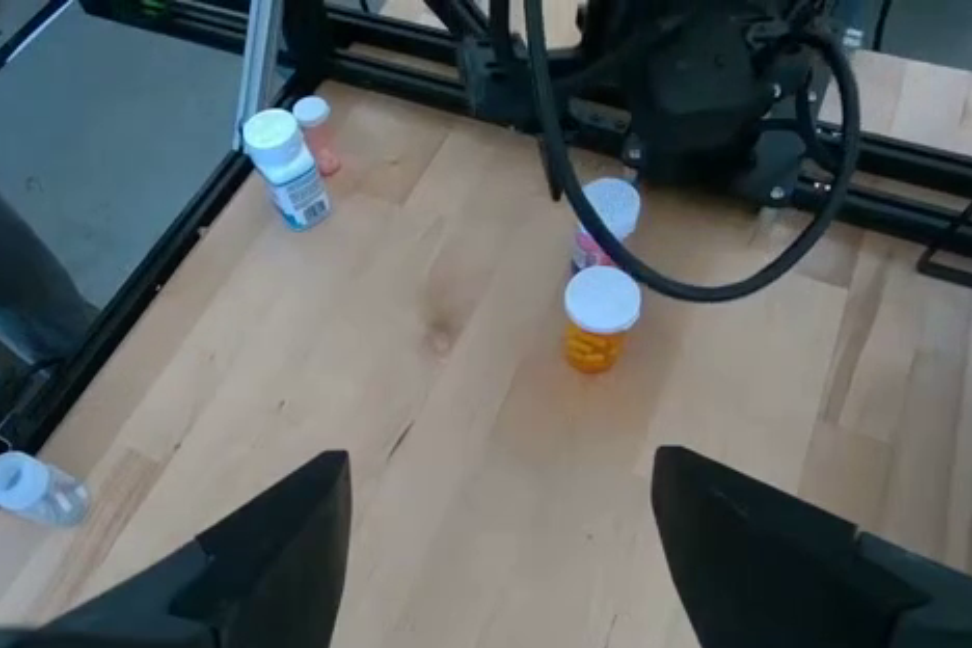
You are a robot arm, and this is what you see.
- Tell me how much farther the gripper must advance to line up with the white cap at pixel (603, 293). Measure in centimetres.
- About 30.0 centimetres
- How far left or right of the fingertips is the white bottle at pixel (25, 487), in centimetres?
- Left 25.7 centimetres
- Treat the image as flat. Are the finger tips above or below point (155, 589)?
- Above
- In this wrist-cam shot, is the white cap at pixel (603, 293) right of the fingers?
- Yes
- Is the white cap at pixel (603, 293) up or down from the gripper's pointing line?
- Down
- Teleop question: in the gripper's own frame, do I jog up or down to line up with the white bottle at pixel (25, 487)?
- Down
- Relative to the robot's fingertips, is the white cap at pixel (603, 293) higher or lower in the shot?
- Higher
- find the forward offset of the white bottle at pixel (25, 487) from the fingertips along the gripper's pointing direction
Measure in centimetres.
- About 24.2 centimetres
